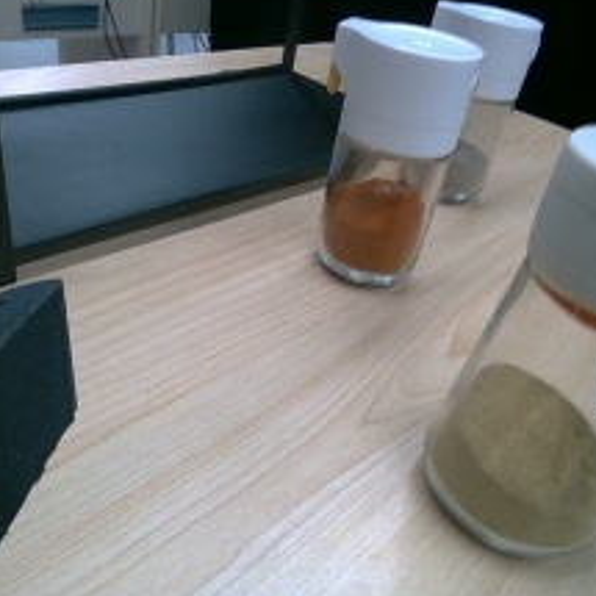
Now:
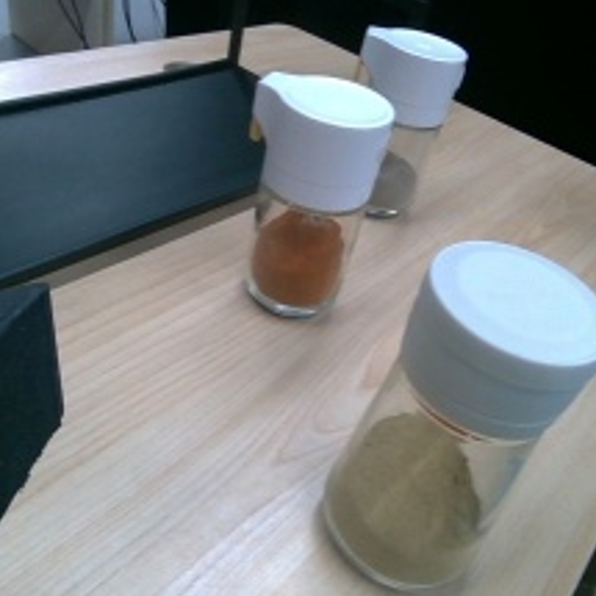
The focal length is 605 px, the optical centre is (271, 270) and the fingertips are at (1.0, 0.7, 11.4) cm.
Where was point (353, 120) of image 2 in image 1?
[442, 52]
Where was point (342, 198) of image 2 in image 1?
[430, 141]
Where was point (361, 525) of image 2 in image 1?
[478, 471]
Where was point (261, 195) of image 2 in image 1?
[337, 150]
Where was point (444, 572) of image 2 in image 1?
[578, 531]
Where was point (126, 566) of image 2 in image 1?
[205, 518]
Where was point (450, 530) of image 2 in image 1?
[580, 484]
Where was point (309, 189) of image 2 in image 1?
[394, 132]
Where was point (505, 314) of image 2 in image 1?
out of view
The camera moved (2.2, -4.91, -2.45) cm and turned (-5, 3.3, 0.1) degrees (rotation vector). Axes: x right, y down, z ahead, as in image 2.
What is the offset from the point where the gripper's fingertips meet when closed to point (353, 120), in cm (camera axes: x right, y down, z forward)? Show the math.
In image 1: (442, 52)
Lens distortion: small
Corrected for the turn = (442, 52) rotated by (5, -3.3, -0.1) degrees = (410, -6)
Disparity in y = -6 - 120 = -126 px
Pixels from centre = -6 - 270 = -276 px
Depth = (focal length * move down - pixels from centre * move ahead) / disparity = (605 * (-4.91) - (-276) * (-2.45)) / (-126) = (-2970.55 - 676.2) / (-126) = -3646.75 / (-126) = 28.9 cm
Right of the camera = (x - centre x) * depth / focal length = (353 - 271) * 28.9 / 605 = 3.9 cm
Down from the camera = (y - centre y) * depth / focal length = (120 - 270) * 28.9 / 605 = -7.2 cm
From the fingertips = (right, down, depth) - fingertips = (3.9, -7.2, 28.9) - (1.0, 0.7, 11.4) = (2.9, -7.9, 17.5) cm
Between the fingers? no
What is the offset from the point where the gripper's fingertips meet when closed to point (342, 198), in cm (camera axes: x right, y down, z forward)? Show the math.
In image 1: (430, 141)
Lens distortion: small
Corrected for the turn = (430, 141) rotated by (5, -3.3, -0.1) degrees = (396, 87)
Disparity in y = 87 - 198 = -111 px
Pixels from centre = 87 - 270 = -183 px
Depth = (focal length * move down - pixels from centre * move ahead) / disparity = (605 * (-4.91) - (-183) * (-2.45)) / (-111) = (-2970.55 - 448.35) / (-111) = -3418.9 / (-111) = 30.8 cm
Right of the camera = (x - centre x) * depth / focal length = (342 - 271) * 30.8 / 605 = 3.6 cm
Down from the camera = (y - centre y) * depth / focal length = (198 - 270) * 30.8 / 605 = -3.7 cm
From the fingertips = (right, down, depth) - fingertips = (3.6, -3.7, 30.8) - (1.0, 0.7, 11.4) = (2.6, -4.4, 19.4) cm
Between the fingers? no
